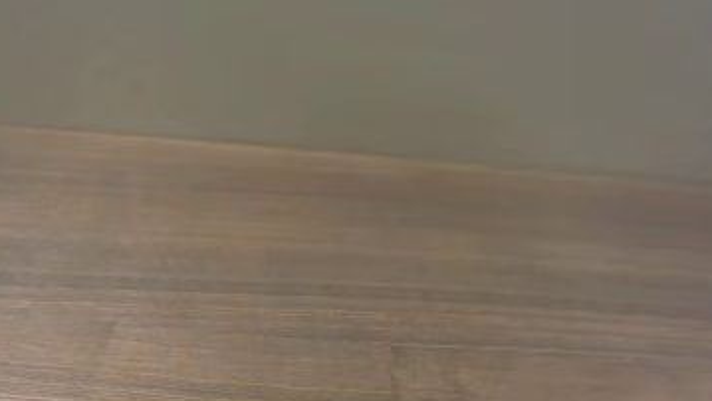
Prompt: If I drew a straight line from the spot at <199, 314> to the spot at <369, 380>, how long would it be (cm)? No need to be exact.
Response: 11 cm

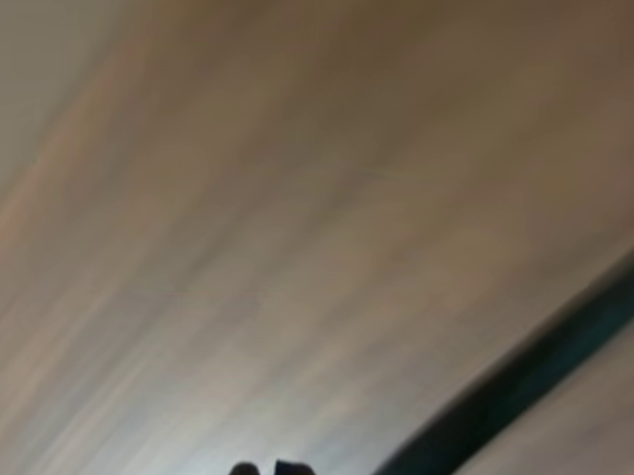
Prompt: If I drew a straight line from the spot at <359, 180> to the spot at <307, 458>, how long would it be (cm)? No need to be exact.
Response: 18 cm

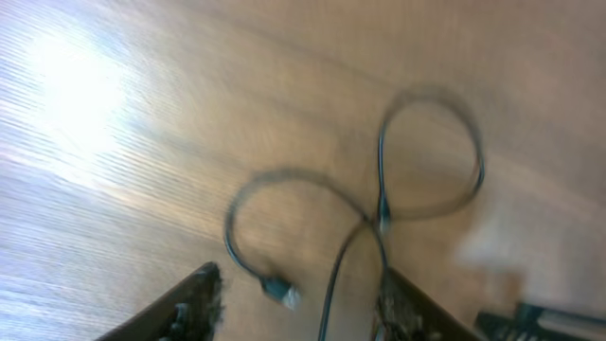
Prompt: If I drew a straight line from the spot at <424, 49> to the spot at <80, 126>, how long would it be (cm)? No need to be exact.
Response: 26 cm

